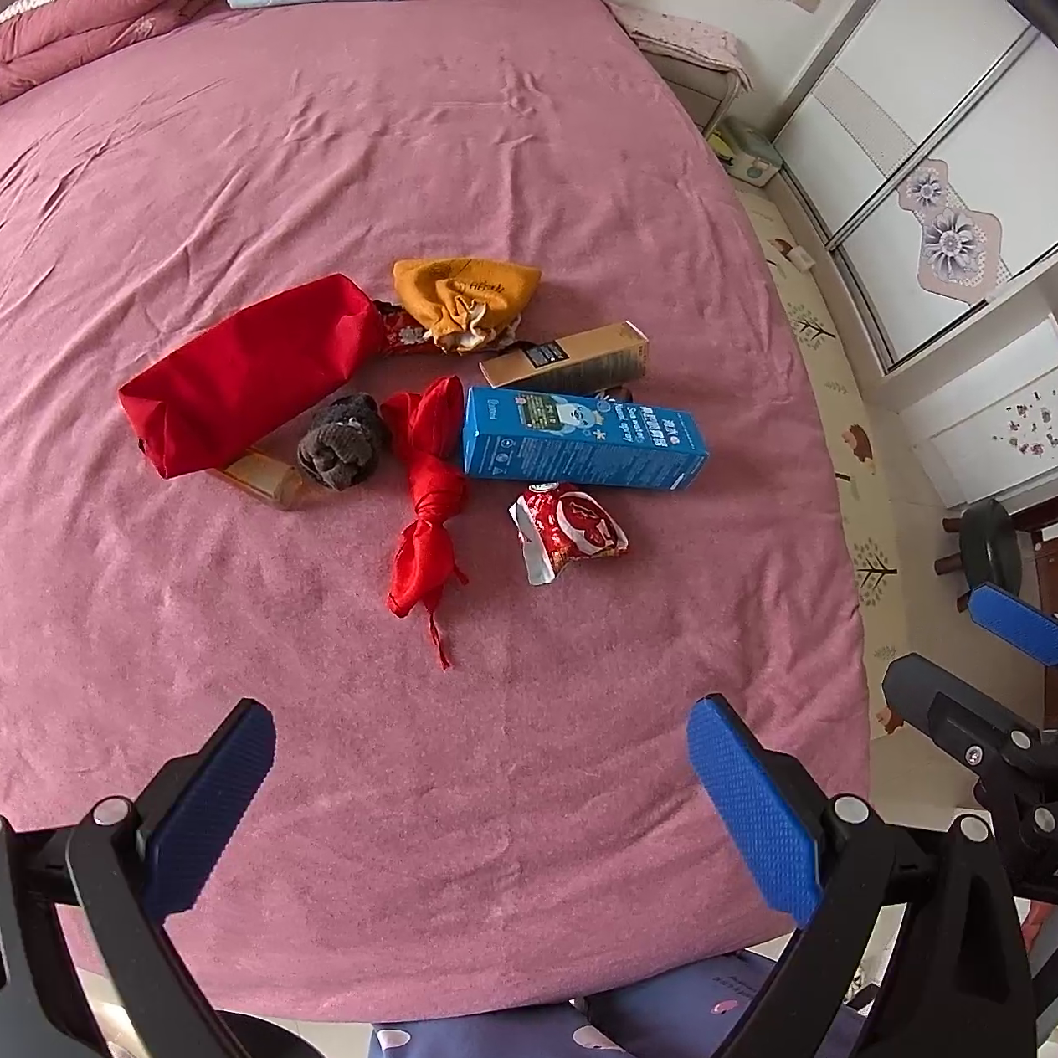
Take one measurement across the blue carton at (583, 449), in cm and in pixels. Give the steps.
True size ≈ 6.3 cm
Opposite edges: (581, 485), (587, 396)
Size in pixels = √((587 − 581)² + (485 − 396)²) = 89 px
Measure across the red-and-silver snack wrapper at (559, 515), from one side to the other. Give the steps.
True size ≈ 5.5 cm
Opposite edges: (547, 484), (578, 560)
Size in pixels = √((578 − 547)² + (560 − 484)²) = 82 px
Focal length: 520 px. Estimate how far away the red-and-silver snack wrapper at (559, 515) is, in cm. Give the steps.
Distance from the camera = focal length × true size / size in pixels = 520 × 5.5 / 82 = 34.9 cm
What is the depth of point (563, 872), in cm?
31.0
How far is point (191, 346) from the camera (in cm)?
30.2
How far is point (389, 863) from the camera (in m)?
0.298
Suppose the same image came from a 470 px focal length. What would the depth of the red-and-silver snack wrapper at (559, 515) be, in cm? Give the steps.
Distance from the camera = focal length × true size / size in pixels = 470 × 5.5 / 82 = 31.5 cm
